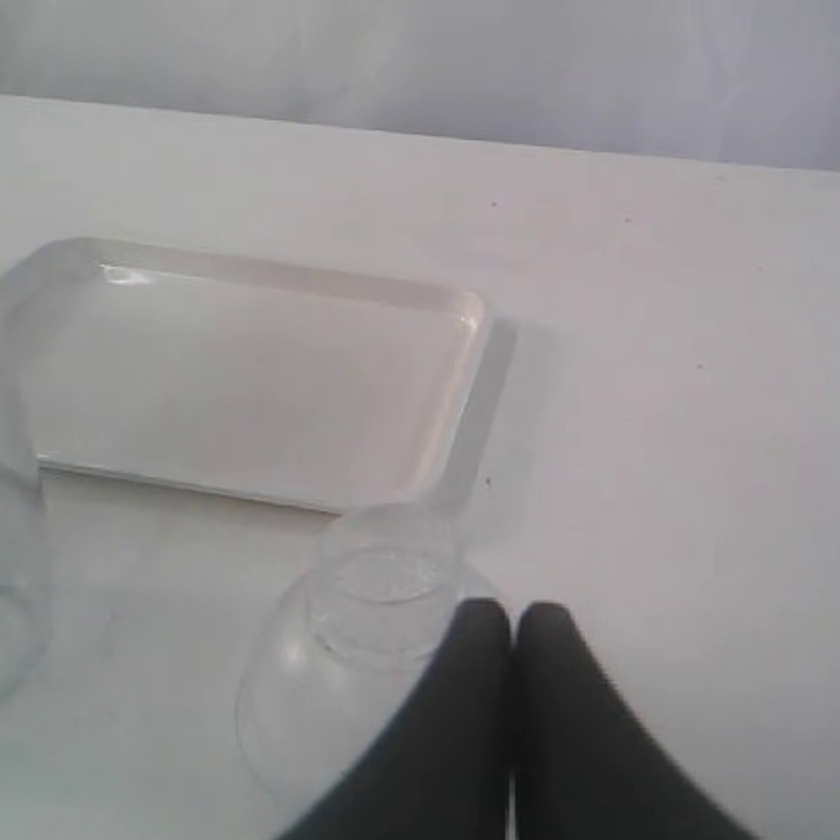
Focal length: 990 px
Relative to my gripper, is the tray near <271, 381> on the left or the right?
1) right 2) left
2
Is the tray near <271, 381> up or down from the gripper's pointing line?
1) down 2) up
1
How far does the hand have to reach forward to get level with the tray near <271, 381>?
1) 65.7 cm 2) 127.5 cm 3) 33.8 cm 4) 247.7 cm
3
